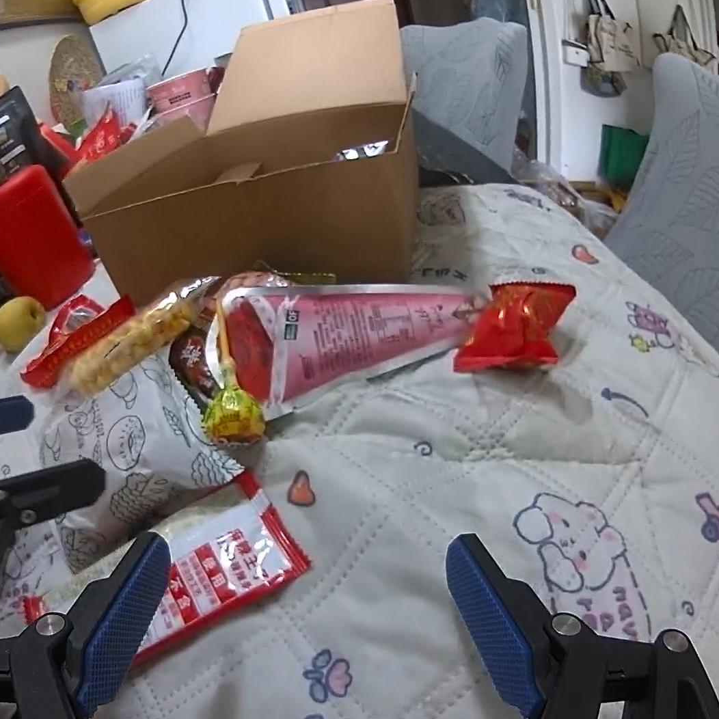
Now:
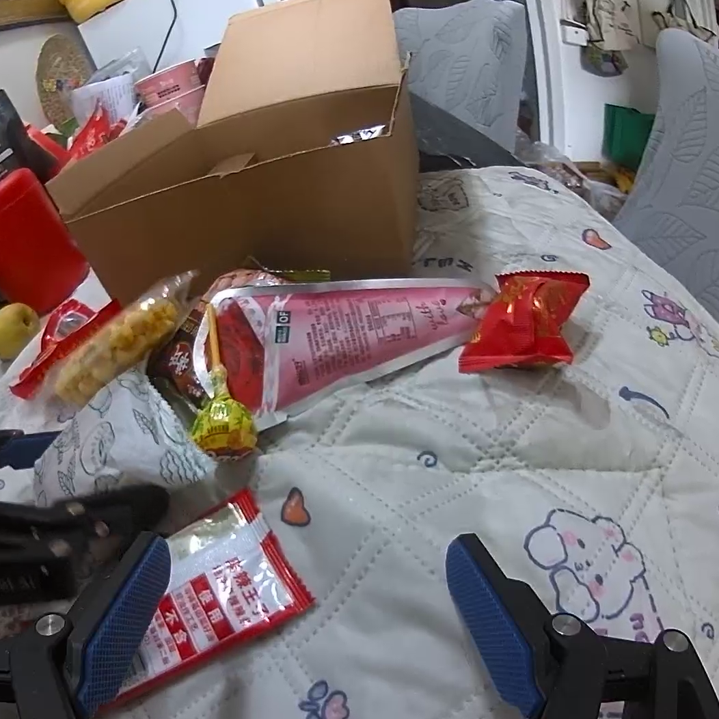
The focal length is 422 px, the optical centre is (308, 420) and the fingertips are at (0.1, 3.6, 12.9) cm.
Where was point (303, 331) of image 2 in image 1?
[310, 330]
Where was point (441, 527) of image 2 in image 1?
[435, 506]
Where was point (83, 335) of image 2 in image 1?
[95, 329]
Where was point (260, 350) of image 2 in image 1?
[269, 346]
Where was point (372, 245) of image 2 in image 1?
[373, 253]
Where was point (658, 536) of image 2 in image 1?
[637, 521]
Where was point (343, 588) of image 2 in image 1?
[345, 561]
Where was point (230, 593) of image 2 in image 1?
[232, 559]
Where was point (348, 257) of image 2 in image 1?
[351, 264]
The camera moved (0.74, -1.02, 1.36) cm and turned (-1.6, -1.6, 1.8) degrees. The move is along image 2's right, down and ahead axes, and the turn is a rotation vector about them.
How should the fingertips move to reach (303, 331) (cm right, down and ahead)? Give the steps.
Same point in image 1: (310, 330)
Lens distortion: small
Corrected for the turn = (310, 330) rotated by (1.6, 1.6, -1.8) degrees = (319, 317)
Shift in x = 319 − 303 = 16 px
Pixels from centre = 319 − 308 = 11 px
Depth = (focal length × move right − pixels from centre × move ahead) ÷ shift = (422 × 0.74 − 11 × 1.36) ÷ 16 = (312.28 − 14.96) ÷ 16 = 297.32 ÷ 16 = 18.6 cm
Right of the camera = (x − centre x) × depth ÷ focal length = (303 − 308) × 18.6 ÷ 422 = -0.2 cm
Down from the camera = (y − centre y) × depth ÷ focal length = (331 − 420) × 18.6 ÷ 422 = -3.9 cm
From the fingertips = (right, down, depth) − fingertips = (-0.2, -3.9, 18.6) − (0.1, 3.6, 12.9) = (-0.3, -7.5, 5.7) cm
Would closing now pinch that exact spot? no
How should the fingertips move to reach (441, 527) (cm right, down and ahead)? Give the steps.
Same point in image 1: (435, 506)
Lens distortion: small
Corrected for the turn = (435, 506) rotated by (1.6, 1.6, -1.8) degrees = (450, 490)
Shift in y = 490 − 527 = -37 px
Pixels from centre = 490 − 420 = 70 px
Depth = (focal length × move down − pixels from centre × move ahead) ÷ shift = (422 × (-1.02) − 70 × 1.36) ÷ (-37) = (-430.44 − 95.2) ÷ (-37) = -525.64 ÷ (-37) = 14.2 cm
Right of the camera ≈ 4.7 cm
Down from the camera ≈ 3.8 cm
From the fingertips = (right, down, depth) − fingertips = (4.7, 3.8, 14.2) − (0.1, 3.6, 12.9) = (4.6, 0.2, 1.3) cm
Would closing now pinch that exact spot? maybe
